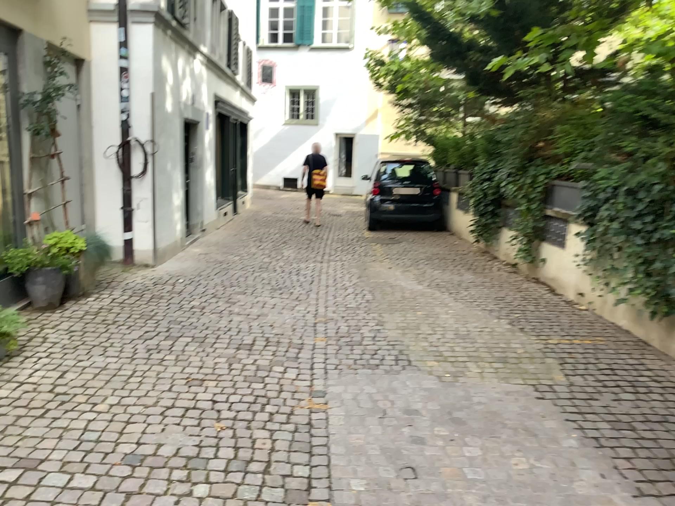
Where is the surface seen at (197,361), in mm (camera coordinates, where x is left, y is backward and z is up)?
(930, -3875, -747)

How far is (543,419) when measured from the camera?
319 cm

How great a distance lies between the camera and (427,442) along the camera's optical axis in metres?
2.89

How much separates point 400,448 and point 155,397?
57.0 inches

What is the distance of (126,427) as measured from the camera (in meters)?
2.89

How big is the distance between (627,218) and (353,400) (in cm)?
298

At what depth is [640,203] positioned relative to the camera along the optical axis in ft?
14.8

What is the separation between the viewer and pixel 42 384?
327 cm

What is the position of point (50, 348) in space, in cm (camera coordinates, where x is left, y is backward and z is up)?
(197, -391, -66)

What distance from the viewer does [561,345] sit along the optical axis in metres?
4.55

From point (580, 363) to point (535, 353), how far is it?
1.09 ft

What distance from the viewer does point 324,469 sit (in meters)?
2.62

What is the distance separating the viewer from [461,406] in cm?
335

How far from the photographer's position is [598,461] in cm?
275

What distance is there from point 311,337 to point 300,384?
38.2 inches

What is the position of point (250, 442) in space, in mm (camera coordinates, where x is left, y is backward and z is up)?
(412, -2828, -958)

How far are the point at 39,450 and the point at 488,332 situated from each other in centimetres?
353
